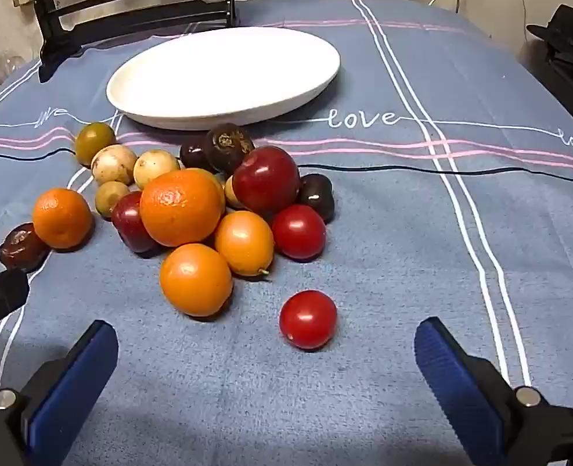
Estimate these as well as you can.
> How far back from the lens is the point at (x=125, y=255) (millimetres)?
224 millimetres
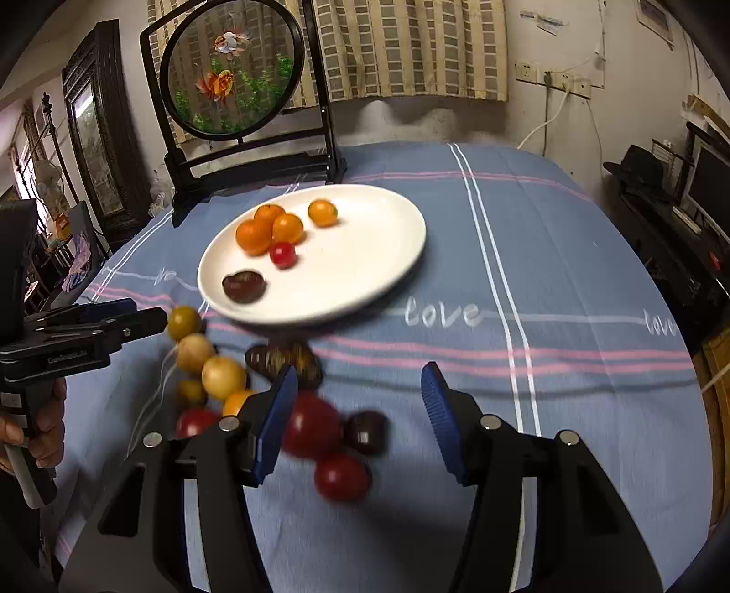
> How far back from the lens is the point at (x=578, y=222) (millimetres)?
286 millimetres
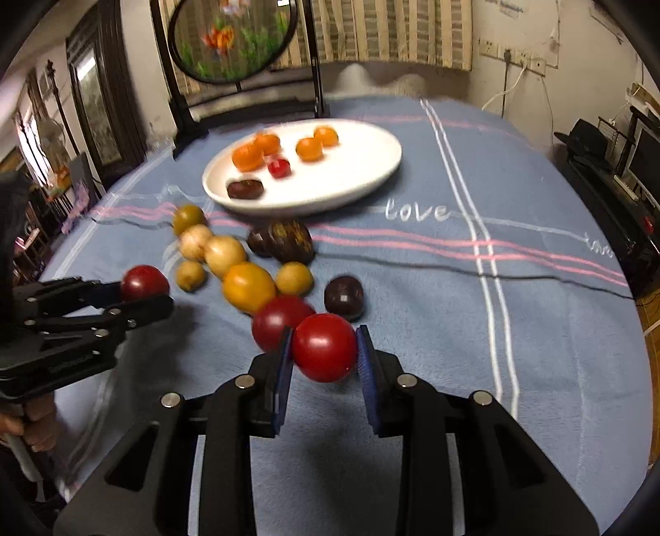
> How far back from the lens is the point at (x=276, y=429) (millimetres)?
65 millimetres
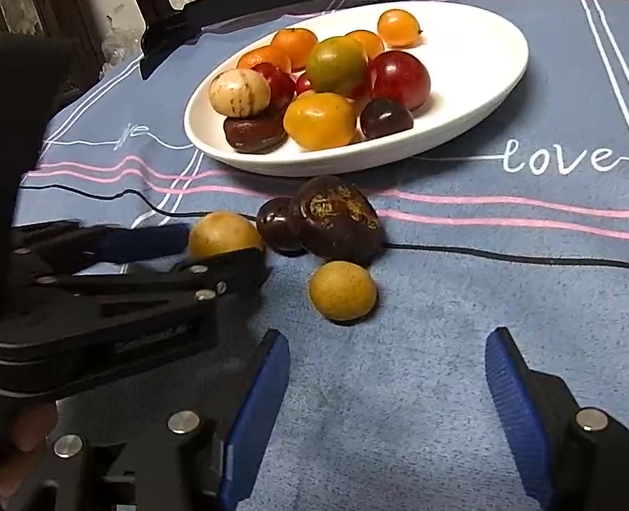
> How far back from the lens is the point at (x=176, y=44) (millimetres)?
567 millimetres
